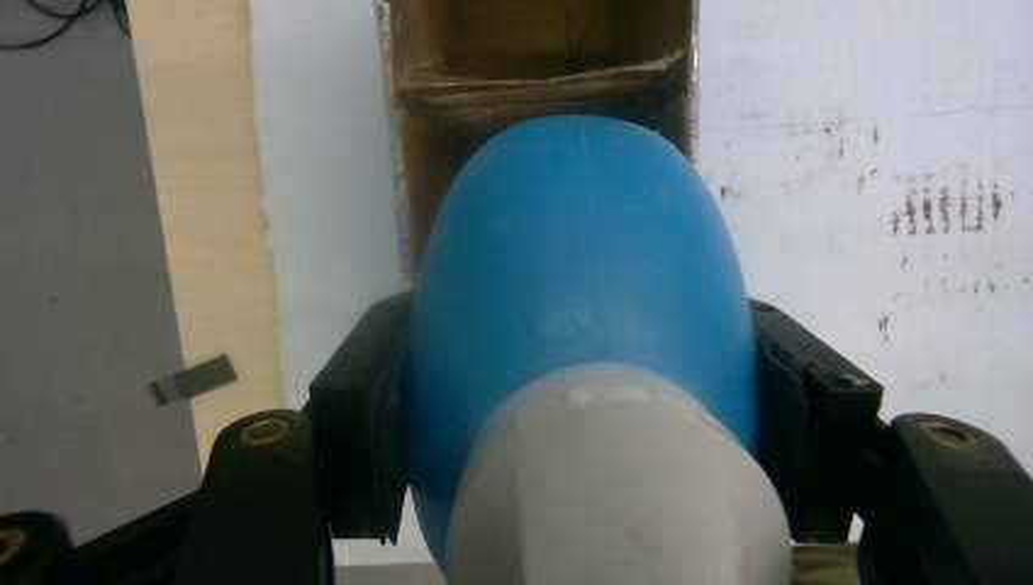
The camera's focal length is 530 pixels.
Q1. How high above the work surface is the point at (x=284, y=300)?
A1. approx. 0.0 cm

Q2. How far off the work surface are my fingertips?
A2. approx. 24.8 cm

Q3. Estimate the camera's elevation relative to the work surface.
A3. approx. 35.9 cm

